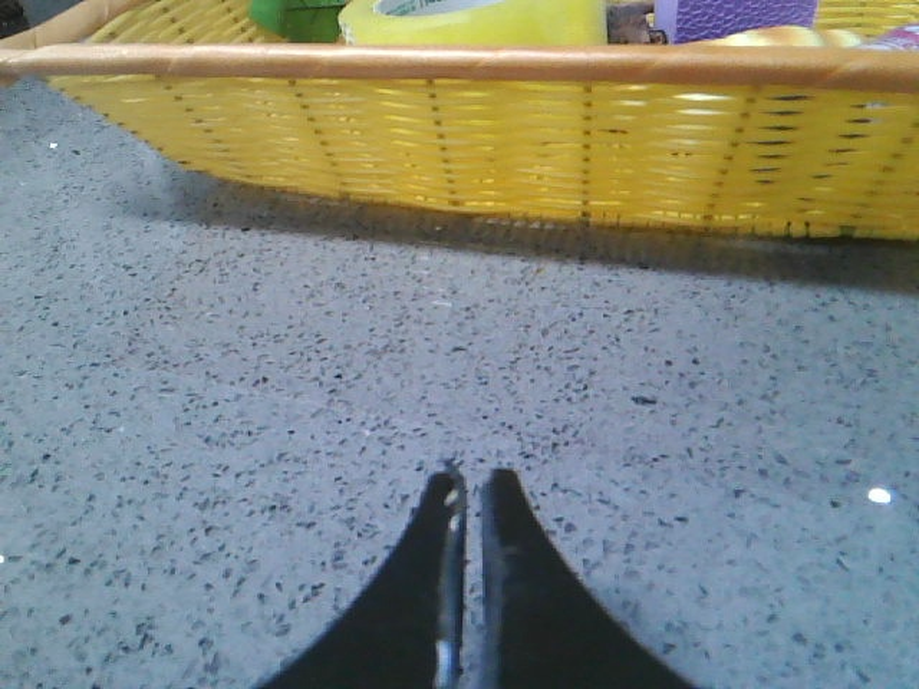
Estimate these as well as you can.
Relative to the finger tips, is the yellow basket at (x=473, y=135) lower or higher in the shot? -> higher
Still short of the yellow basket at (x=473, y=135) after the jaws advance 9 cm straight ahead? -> yep
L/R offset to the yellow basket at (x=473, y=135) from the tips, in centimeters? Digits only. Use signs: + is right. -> 0.4
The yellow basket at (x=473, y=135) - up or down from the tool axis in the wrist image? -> up
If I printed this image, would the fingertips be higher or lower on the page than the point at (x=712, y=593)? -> higher
